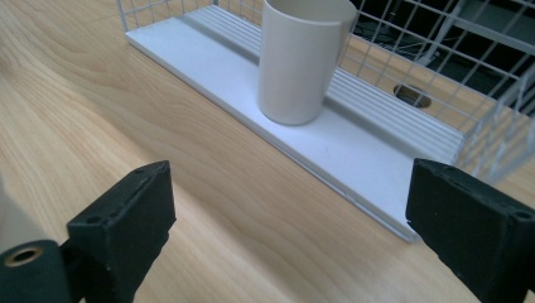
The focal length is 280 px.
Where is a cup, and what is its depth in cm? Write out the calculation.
Location: (303, 59)
Edge pixels: (260, 59), (337, 64)
Size in pixels = √((337 - 260)² + (64 - 59)²) = 77 px
Actual size ≈ 6.4 cm
Depth = focal length · actual size / size in pixels = 280 · 6.4 / 77 = 23.3 cm
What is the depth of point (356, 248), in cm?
21.1
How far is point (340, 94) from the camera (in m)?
0.310
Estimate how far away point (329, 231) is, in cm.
21.8
